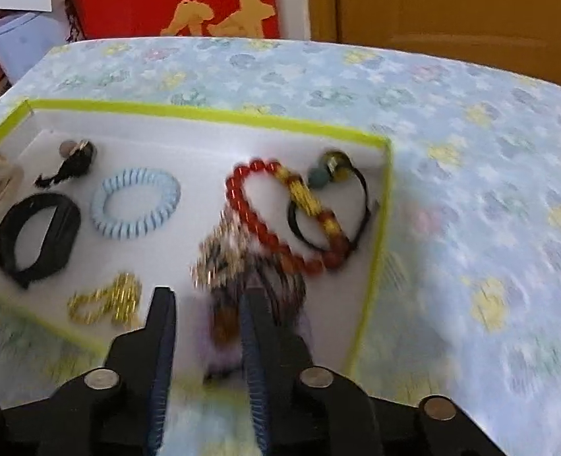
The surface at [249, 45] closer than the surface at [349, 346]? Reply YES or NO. NO
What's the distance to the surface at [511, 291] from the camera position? 0.189m
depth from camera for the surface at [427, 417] 0.072m
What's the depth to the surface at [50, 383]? 0.167m
